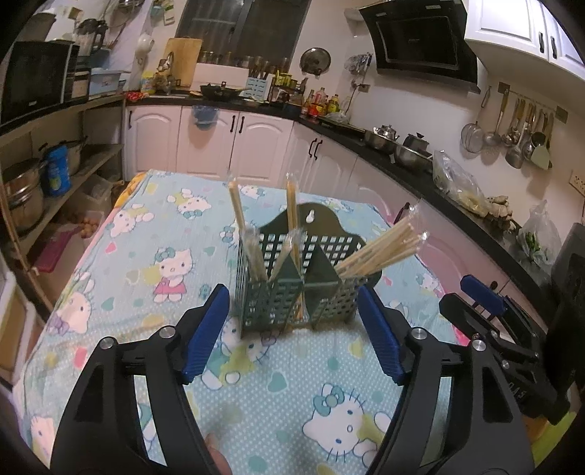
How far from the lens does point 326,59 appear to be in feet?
5.38

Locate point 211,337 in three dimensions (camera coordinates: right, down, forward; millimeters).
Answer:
(-35, 45, 86)

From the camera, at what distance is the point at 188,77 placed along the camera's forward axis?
142.4 centimetres

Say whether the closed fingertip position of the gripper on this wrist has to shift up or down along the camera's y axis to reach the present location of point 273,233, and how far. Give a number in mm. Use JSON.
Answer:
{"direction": "up", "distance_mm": 34}

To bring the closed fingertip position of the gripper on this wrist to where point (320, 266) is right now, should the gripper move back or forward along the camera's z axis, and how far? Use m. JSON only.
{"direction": "forward", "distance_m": 0.164}

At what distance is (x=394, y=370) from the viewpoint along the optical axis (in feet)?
0.21

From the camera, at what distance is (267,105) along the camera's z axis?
5.189 feet

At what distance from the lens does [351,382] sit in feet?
0.79

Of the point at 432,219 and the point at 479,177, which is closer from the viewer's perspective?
the point at 432,219

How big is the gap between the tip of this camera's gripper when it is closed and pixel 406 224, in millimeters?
167

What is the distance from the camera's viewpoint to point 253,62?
5.219 ft

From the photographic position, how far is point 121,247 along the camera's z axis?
1.031 feet

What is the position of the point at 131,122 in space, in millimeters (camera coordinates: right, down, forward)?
(-1081, -745, 1091)

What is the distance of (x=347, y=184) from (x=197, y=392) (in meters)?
0.97

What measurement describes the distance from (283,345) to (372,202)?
2.341 feet

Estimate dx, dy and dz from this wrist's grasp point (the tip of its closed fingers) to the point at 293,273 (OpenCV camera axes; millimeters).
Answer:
(2, 11, 125)

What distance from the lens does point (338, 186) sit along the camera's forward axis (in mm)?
1055

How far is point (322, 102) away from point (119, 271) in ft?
6.34

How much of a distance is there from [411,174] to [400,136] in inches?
32.23

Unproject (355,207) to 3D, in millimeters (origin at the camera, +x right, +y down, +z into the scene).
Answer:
(210, -84, 725)

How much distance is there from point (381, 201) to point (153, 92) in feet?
6.17

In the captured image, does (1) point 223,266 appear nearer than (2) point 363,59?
Yes

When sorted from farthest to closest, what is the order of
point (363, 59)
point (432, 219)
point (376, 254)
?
point (363, 59) > point (432, 219) > point (376, 254)

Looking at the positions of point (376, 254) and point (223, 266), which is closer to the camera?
point (376, 254)

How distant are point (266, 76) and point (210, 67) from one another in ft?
1.70

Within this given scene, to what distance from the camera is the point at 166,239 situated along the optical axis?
1.211ft

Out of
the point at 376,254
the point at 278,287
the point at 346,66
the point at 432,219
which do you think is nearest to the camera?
the point at 278,287
